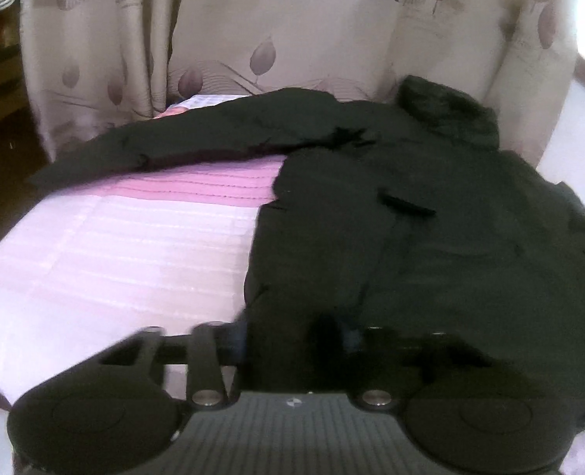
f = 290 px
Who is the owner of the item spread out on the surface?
The owner cannot be determined from the photograph.

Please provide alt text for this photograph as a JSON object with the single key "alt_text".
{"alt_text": "A dark garment spread out on a pale surface, with leaf-patterned fabric behind it and a black gripper in the foreground."}

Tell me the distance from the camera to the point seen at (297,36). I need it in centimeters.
48.7 centimeters, roughly.

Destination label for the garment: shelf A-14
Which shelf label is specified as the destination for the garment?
Shelf A-14

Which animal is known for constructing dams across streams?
The beaver is known for constructing dams across streams.

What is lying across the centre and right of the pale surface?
It is a dark garment with a sleeve extending to the left.

